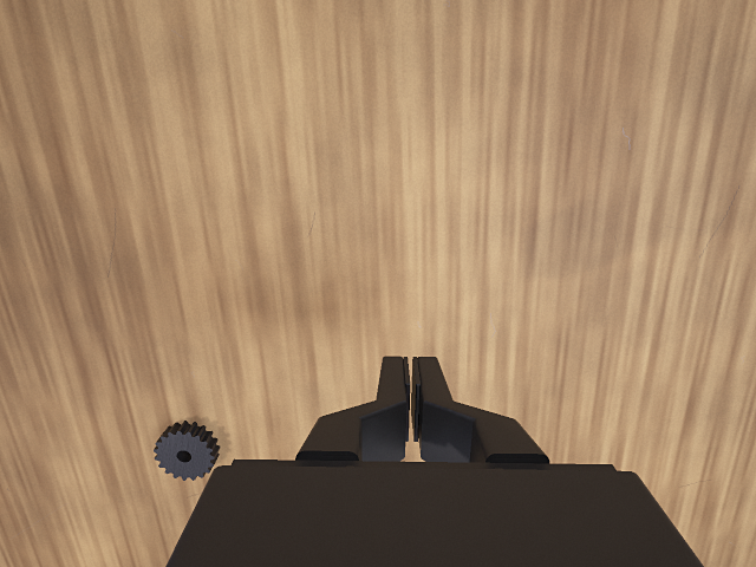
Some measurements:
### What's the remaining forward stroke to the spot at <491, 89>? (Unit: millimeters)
around 60 millimeters

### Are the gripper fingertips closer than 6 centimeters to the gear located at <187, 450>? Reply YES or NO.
NO

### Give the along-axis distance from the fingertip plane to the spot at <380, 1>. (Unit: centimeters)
around 6.0 centimeters

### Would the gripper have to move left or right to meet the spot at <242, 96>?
left

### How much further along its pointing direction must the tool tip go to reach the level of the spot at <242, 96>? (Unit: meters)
around 0.060 meters

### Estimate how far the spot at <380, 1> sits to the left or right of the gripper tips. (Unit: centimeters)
left 1.1 centimeters

